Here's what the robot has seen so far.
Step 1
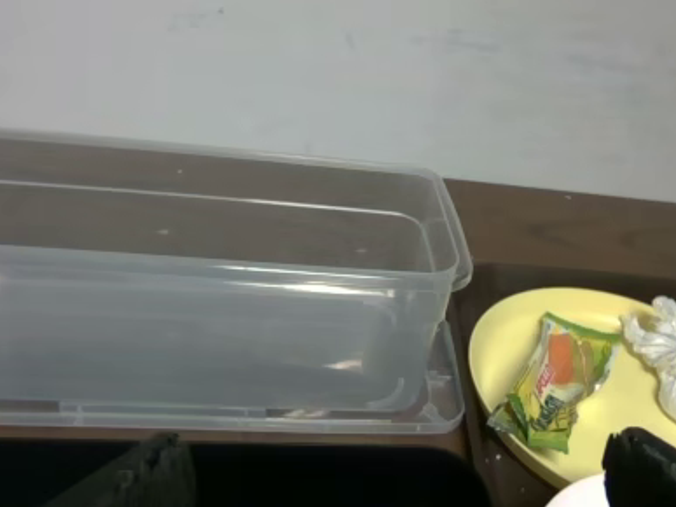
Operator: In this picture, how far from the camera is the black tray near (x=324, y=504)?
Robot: 25.6 centimeters
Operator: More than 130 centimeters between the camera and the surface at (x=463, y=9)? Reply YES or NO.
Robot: NO
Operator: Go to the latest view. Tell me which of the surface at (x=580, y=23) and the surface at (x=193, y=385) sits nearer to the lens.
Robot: the surface at (x=193, y=385)
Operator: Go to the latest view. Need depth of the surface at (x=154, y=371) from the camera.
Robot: 29.7 centimeters
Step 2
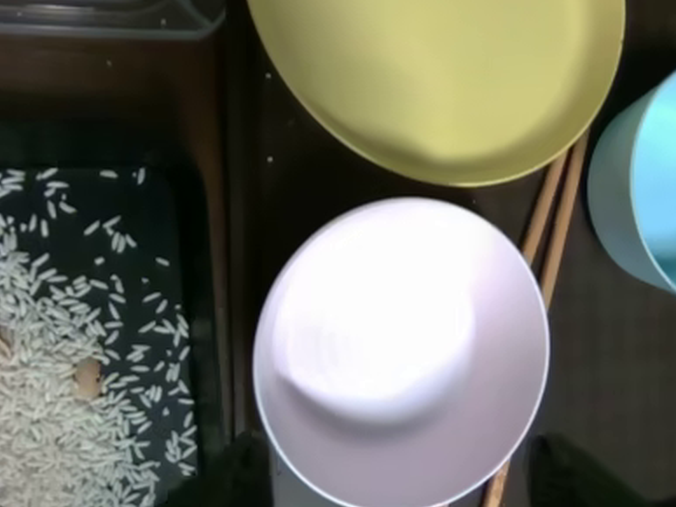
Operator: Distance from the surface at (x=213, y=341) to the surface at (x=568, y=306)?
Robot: 17.6 centimeters
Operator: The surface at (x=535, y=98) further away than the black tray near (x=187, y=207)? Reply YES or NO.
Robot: YES
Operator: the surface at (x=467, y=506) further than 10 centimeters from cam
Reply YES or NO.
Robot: YES
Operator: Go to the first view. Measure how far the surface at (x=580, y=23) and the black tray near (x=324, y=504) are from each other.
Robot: 48.3 centimeters
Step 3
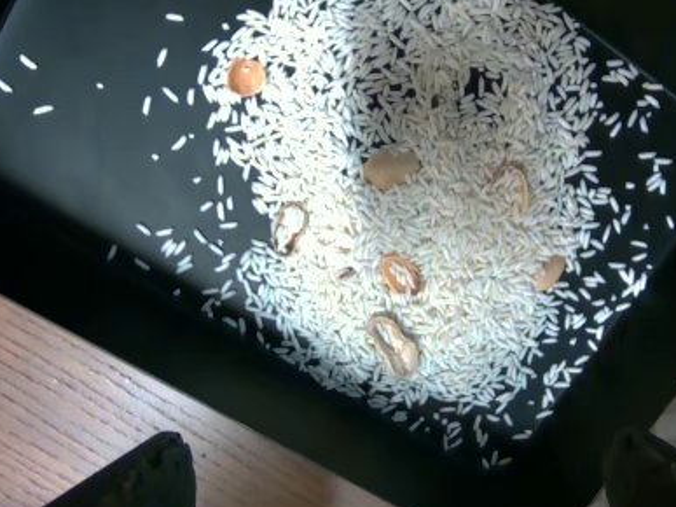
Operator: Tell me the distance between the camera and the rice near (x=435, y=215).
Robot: 20.8 centimeters
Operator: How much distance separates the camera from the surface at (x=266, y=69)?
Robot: 20.1 centimeters
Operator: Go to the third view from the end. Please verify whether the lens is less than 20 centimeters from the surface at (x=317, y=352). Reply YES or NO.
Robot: NO
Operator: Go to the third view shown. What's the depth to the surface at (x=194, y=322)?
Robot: 22.0 centimeters
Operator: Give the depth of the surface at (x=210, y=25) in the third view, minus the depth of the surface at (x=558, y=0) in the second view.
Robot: -7.6 centimeters
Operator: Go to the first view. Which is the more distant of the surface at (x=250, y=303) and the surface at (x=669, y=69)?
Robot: the surface at (x=669, y=69)
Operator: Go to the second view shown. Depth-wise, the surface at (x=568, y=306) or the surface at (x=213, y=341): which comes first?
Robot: the surface at (x=213, y=341)
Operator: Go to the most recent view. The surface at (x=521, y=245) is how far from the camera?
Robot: 20.9 centimeters
